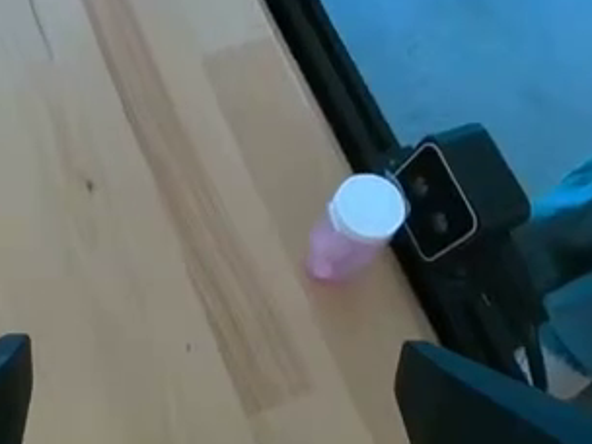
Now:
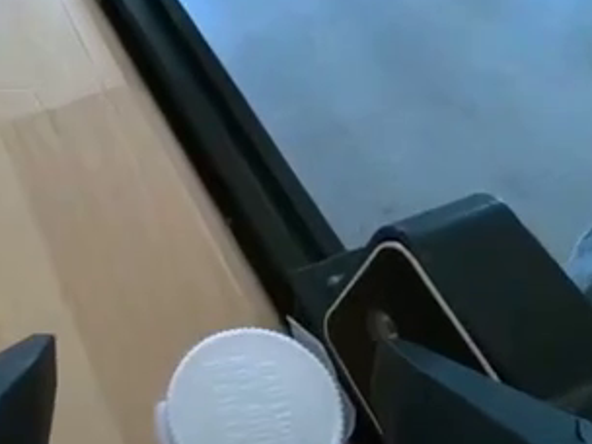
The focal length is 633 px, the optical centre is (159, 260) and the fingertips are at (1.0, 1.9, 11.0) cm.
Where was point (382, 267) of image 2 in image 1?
[424, 156]
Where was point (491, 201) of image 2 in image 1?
[479, 127]
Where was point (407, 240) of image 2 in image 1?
[439, 144]
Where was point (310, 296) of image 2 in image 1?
[378, 169]
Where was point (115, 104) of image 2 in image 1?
[266, 46]
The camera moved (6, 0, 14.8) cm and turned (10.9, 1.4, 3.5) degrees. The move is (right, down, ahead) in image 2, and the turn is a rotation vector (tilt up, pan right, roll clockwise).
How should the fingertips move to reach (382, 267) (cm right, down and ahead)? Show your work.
In image 1: (424, 156)
Lens distortion: small, but the parallax is too slight for a reliable depth
Depth by eye ≈ 12.5 cm
Right of the camera = (x - centre x) · depth / focal length = (382 - 159) · 12.5 / 633 = 4.4 cm
Down from the camera = (y - centre y) · depth / focal length = (267 - 260) · 12.5 / 633 = 0.1 cm
Offset = (right, down, depth) - fingertips = (4.4, 0.1, 12.5) - (1.0, 1.9, 11.0) = (3.4, -1.8, 1.5) cm
Between the fingers? no
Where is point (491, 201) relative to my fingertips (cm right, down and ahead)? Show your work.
In image 1: (479, 127)
Lens distortion: too large to triangulate
Depth by eye ≈ 12.4 cm
Right of the camera = (x - centre x) · depth / focal length = (491 - 159) · 12.4 / 633 = 6.5 cm
Down from the camera = (y - centre y) · depth / focal length = (201 - 260) · 12.4 / 633 = -1.2 cm
Offset = (right, down, depth) - fingertips = (6.5, -1.2, 12.4) - (1.0, 1.9, 11.0) = (5.5, -3.1, 1.4) cm
Between the fingers? no
